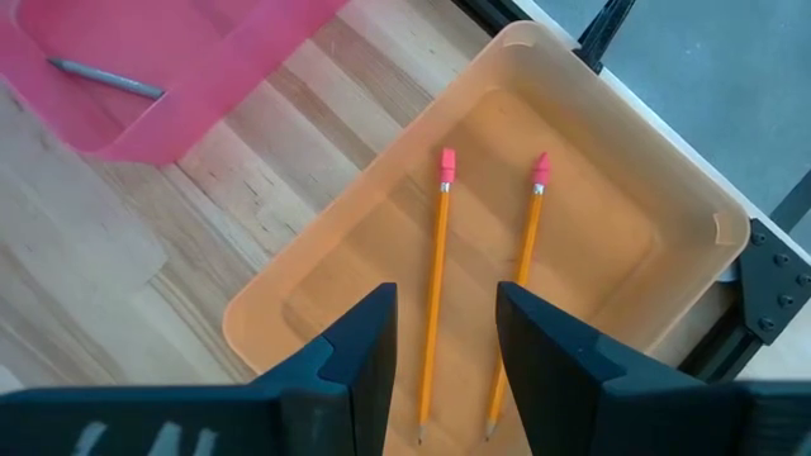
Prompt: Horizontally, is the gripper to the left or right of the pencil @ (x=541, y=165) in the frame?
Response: left

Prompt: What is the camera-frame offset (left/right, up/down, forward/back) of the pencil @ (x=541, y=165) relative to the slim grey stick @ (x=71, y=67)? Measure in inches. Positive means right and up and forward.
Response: [13, -3, 0]

